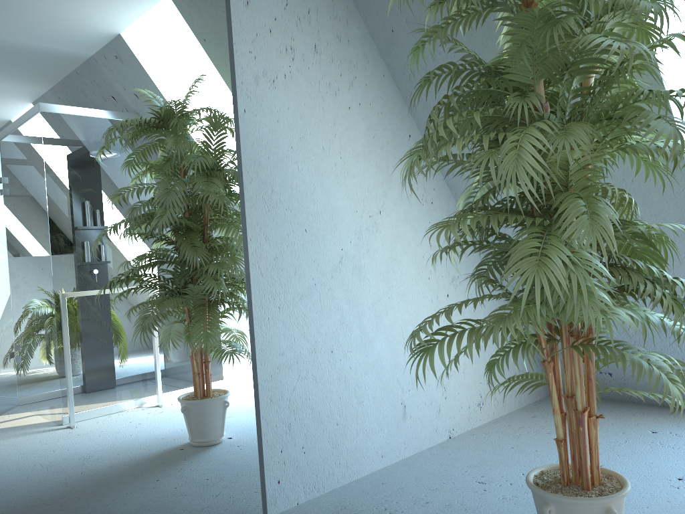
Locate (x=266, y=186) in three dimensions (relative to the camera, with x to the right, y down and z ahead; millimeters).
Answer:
(-295, -274, 2307)

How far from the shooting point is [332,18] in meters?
2.60

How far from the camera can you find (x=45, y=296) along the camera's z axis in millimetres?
1754

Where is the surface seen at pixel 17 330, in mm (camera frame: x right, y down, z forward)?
(-931, 211, 1697)

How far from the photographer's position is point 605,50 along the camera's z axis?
1477mm

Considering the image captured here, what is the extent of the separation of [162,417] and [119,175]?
0.81 m

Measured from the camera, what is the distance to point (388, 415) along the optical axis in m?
2.71

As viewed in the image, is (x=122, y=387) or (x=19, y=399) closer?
(x=19, y=399)

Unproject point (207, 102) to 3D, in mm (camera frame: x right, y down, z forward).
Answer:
(-492, -563, 2166)

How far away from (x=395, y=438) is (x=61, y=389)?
4.98 feet

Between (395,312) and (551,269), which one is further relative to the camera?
(395,312)

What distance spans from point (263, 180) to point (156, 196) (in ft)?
1.46

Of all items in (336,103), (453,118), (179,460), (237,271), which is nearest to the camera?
(453,118)

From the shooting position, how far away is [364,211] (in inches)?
105

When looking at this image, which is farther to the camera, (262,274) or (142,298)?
(262,274)

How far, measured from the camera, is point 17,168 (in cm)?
172

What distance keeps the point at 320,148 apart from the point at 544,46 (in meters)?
1.10

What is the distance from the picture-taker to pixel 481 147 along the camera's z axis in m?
1.52

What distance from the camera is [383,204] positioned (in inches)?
109

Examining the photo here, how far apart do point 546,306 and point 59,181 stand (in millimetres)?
1451

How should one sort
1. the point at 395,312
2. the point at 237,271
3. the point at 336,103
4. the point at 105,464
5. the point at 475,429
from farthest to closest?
the point at 475,429, the point at 395,312, the point at 336,103, the point at 237,271, the point at 105,464

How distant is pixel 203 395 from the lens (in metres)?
2.09

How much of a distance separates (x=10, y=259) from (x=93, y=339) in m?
0.34
